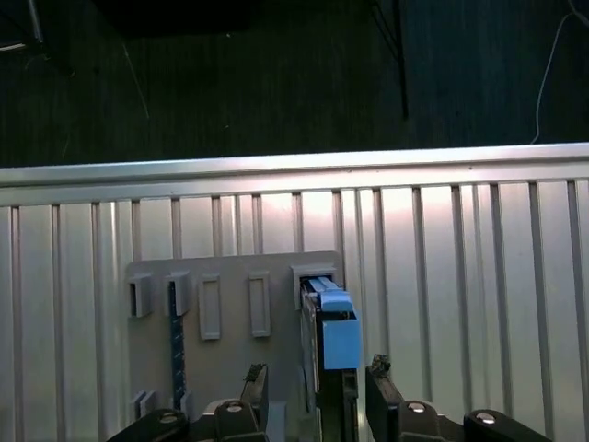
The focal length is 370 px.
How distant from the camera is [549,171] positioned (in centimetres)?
36.5

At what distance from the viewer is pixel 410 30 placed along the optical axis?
121.4 cm

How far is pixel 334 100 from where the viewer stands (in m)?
1.188

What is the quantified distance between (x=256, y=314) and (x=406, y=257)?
0.512 feet

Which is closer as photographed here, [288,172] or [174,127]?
[288,172]

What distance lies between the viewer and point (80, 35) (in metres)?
1.179

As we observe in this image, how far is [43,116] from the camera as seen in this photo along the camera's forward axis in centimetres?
118.0

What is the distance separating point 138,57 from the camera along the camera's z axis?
1182mm

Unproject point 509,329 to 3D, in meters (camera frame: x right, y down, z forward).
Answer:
(0.213, 0.103, 0.358)

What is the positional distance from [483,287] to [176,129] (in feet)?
3.493

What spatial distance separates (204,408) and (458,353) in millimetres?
251

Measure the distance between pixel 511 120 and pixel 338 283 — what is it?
3.823 ft

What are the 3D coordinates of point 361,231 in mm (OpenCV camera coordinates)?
(66, 6, 360)

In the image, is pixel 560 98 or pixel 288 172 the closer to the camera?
pixel 288 172

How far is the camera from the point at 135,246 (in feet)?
1.165

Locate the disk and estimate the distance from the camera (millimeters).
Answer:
[329, 345], 198 millimeters

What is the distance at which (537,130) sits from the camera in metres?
1.203

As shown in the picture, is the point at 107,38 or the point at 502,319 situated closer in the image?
the point at 502,319
